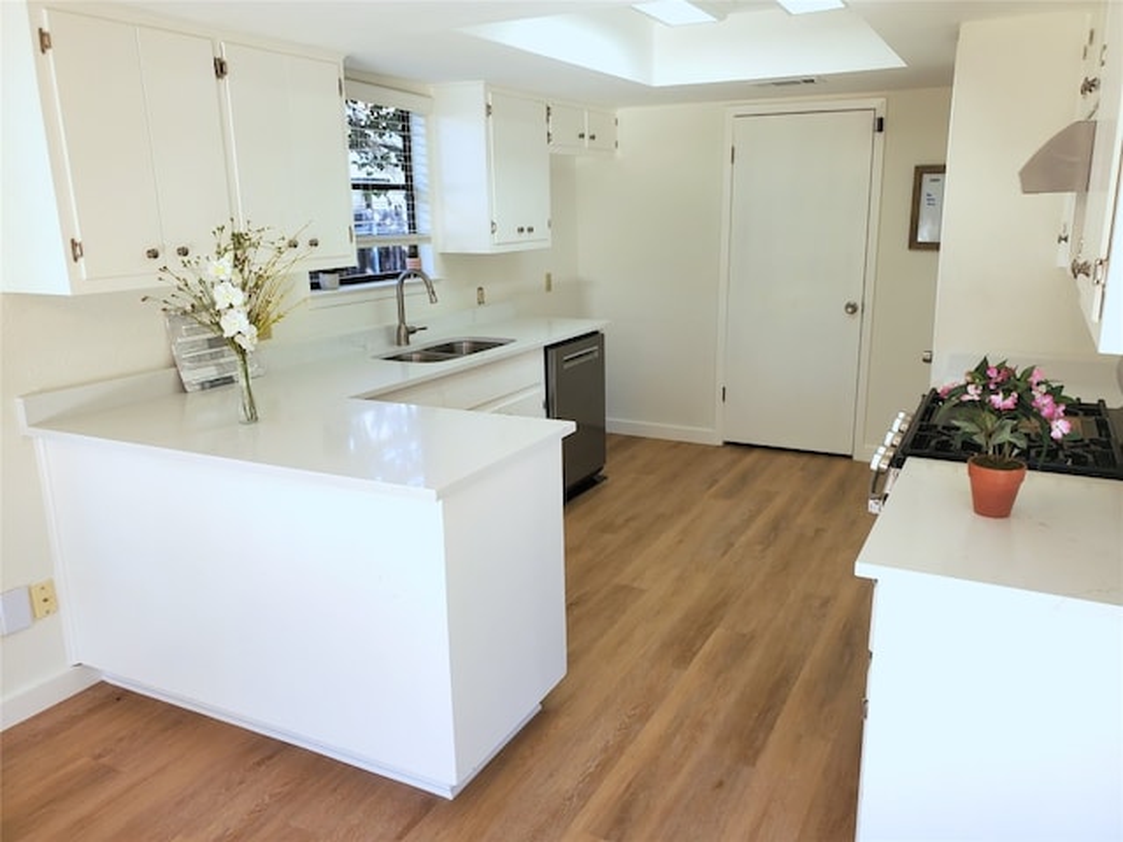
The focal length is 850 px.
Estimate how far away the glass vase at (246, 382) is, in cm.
255.5
